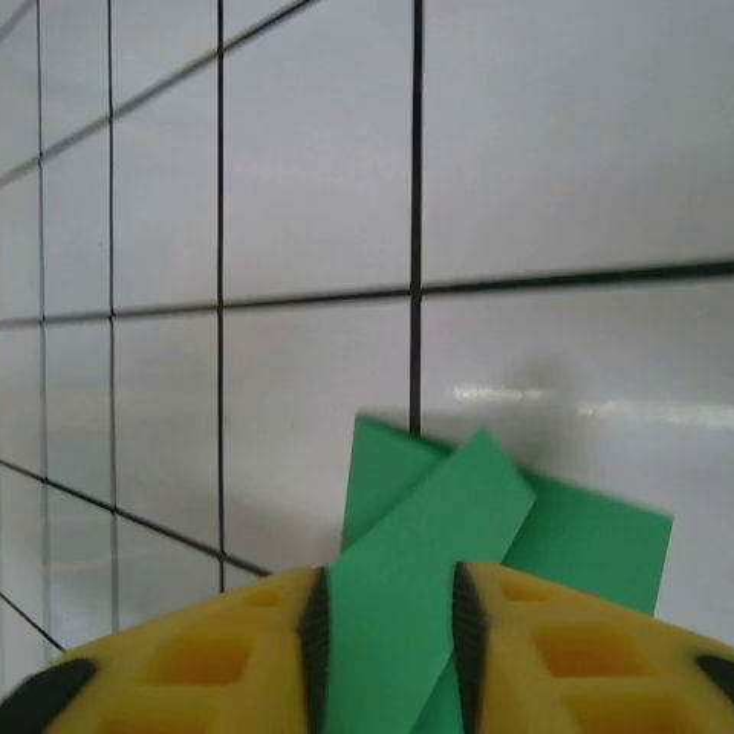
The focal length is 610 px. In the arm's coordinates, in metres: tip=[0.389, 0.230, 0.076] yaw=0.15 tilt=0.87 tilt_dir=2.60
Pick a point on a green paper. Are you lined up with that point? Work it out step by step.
Green paper: pixel (390, 584)
Going straight down, the gripper lands at: (580, 526)
Error right in the image ~ -0.058 m
Error up in the image ~ -0.024 m
Image right, in the arm's axes = (cos(yaw), sin(yaw)) = (cos(0.15), sin(0.15)) = (0.989, 0.149)
Image up, in the arm's axes = (-sin(yaw), cos(yaw)) = (-0.149, 0.989)
Move = error right * image right + error up * image up = -0.058 * (0.989, 0.149) + (-0.024) * (-0.149, 0.989) = (-0.054, -0.032) m
Target = tip + move = (0.389, 0.230) + (-0.054, -0.032) = (0.335, 0.198) m
Length of the move = sqrt((-0.054)**2 + (-0.032)**2) = 0.063 m
Lined up (within 0.02 m)? 0.063 >= 0.02, so no
